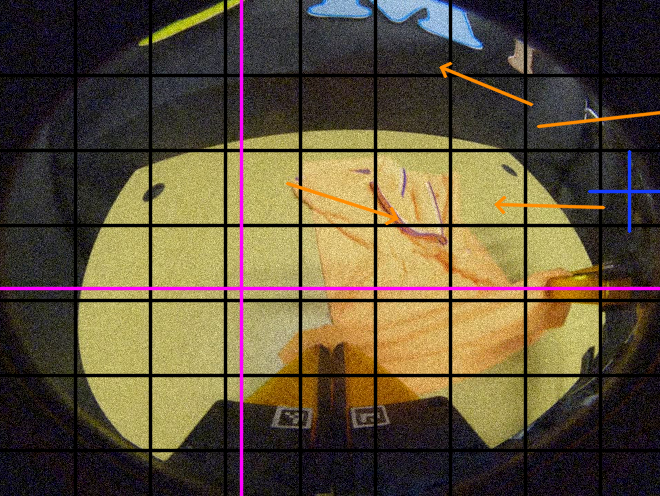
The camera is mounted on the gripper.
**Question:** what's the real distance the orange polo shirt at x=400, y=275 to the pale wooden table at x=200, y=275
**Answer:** Approx. 9.6 inches.

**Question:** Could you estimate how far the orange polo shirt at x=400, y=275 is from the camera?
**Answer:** Approx. 9.5 inches.

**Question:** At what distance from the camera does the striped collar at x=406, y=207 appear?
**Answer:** Approx. 11.8 inches.

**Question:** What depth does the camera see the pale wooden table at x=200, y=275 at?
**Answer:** Approx. 9.5 inches.

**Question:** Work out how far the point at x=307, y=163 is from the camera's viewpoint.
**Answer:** Approx. 14.2 inches.

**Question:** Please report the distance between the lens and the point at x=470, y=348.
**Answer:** Approx. 7.2 inches.

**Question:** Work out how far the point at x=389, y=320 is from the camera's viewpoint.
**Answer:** Approx. 8.4 inches.

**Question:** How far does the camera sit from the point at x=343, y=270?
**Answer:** Approx. 9.8 inches.

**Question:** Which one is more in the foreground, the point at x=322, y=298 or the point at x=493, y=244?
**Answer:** The point at x=322, y=298.

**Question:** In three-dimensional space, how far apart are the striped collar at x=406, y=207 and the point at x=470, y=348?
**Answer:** Approx. 9.0 inches.

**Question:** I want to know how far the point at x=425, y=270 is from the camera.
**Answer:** Approx. 9.8 inches.

